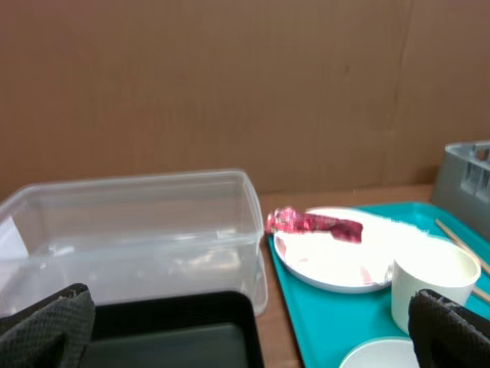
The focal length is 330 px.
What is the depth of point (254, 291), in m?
0.376
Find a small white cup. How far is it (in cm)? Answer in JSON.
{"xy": [434, 266], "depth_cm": 35.5}
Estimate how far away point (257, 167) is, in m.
0.633
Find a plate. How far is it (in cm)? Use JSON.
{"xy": [341, 266], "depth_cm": 43.0}
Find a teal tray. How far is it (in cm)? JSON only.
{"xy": [337, 320], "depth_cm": 36.3}
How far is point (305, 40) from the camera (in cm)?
54.5
